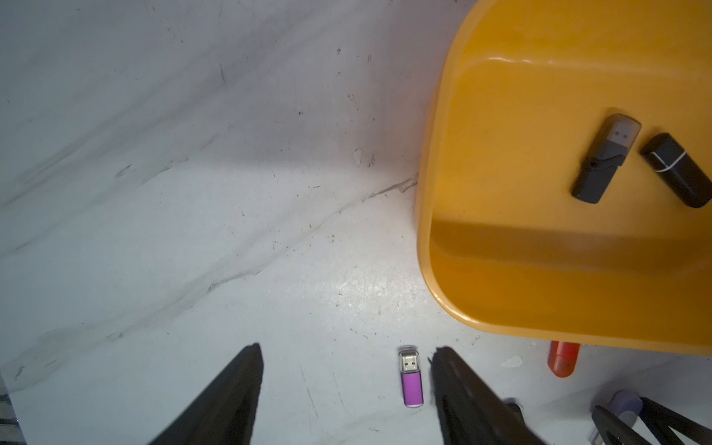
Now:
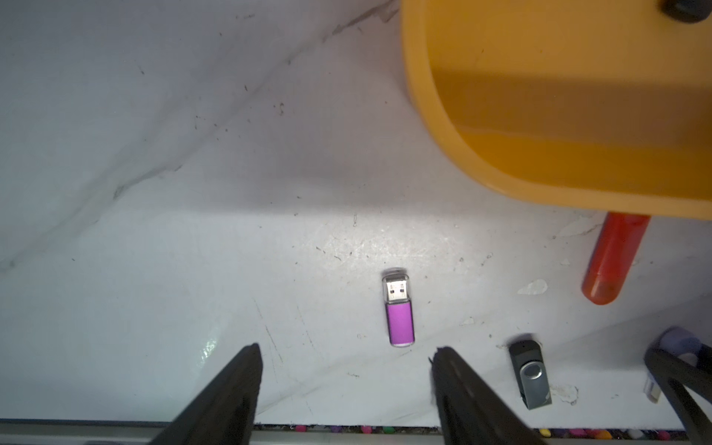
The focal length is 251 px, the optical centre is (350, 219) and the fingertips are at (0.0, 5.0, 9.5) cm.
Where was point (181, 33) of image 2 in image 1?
[272, 194]
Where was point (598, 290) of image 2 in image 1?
[559, 366]
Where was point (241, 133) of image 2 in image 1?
[304, 252]
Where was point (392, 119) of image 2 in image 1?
[406, 247]
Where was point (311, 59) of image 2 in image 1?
[354, 211]
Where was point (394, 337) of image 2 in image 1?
[407, 399]
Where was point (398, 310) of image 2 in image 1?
[411, 377]
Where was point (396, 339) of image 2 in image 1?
[409, 400]
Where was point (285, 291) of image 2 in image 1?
[325, 361]
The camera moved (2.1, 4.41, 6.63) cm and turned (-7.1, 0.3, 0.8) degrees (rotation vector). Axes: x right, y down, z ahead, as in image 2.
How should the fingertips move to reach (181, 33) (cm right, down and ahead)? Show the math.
Same point in image 1: (272, 194)
Lens distortion: small
Corrected for the turn = (272, 194) rotated by (7.1, -0.3, -0.8) degrees = (268, 163)
Parallax in y = 163 - 33 = 130 px
Pixels from centre = 163 - 219 = -56 px
Depth = (focal length × move down - pixels from centre × move ahead) / parallax = (251 × 4.41 - (-56) × 6.63) / 130 = (1106.91 - (-371.28)) / 130 = 1478.19 / 130 = 11.4 cm
Right of the camera ≈ -7.7 cm
Down from the camera ≈ -7.9 cm
From the fingertips = (right, down, depth) - fingertips = (-7.7, -7.9, 11.4) - (0.0, 5.0, 9.5) = (-7.7, -12.9, 1.9) cm
Would the fingertips close on that exact spot? no
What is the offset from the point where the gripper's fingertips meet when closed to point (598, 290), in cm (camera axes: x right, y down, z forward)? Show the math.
Same point in image 1: (559, 366)
Lens distortion: small
Corrected for the turn = (559, 366) rotated by (7.1, -0.3, -0.8) degrees = (546, 324)
Parallax in x = 546 - 598 = -52 px
Pixels from centre = 546 - 350 = 196 px
Depth = (focal length × move right - pixels from centre × move ahead) / parallax = (251 × 2.1 - 196 × 6.63) / (-52) = (527.1 - 1299.48) / (-52) = -772.38 / (-52) = 14.9 cm
Right of the camera ≈ 14.8 cm
Down from the camera ≈ 4.0 cm
From the fingertips = (right, down, depth) - fingertips = (14.8, 4.0, 14.9) - (0.0, 5.0, 9.5) = (14.8, -1.0, 5.4) cm
Would the fingertips close on that exact spot? no
